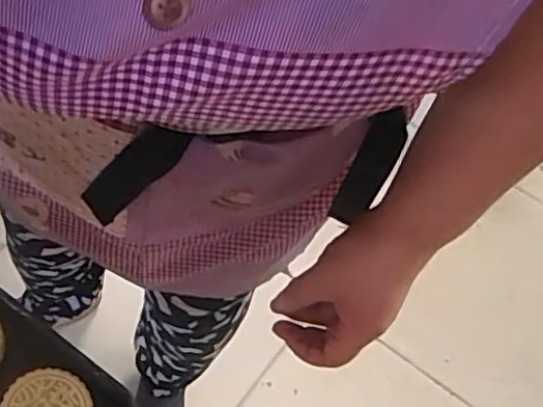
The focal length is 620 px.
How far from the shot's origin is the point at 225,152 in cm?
42.3

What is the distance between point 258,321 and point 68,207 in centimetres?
80.3

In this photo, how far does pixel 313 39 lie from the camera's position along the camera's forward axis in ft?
0.82

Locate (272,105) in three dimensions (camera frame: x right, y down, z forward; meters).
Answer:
(-0.002, -0.041, 0.282)

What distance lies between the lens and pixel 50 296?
1045 mm

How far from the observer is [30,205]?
564 mm

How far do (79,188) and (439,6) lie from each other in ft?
1.02

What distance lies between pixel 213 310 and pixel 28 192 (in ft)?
0.95

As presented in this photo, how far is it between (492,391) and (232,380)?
547 mm

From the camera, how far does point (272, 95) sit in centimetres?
27.4

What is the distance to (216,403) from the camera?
1176 mm

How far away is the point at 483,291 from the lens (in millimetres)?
1460

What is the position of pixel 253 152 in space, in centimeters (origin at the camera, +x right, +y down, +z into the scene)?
(-1.4, -3.2, 42.7)

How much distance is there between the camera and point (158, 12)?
22.1 cm

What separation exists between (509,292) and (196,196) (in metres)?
1.17

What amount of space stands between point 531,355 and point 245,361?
0.62m

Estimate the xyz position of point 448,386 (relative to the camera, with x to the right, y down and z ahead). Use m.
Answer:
(0.358, 0.385, 1.346)

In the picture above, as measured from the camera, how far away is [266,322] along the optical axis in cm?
128.7
